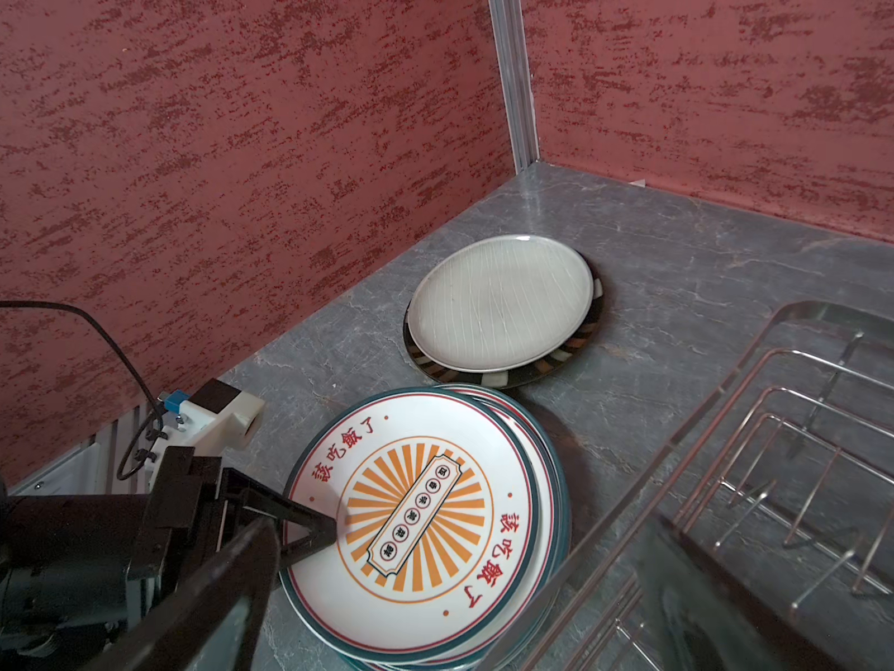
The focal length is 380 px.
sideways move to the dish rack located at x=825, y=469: Right by 0.252 metres
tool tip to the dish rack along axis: 0.120 metres
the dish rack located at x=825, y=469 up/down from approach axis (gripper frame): Down by 0.106 metres
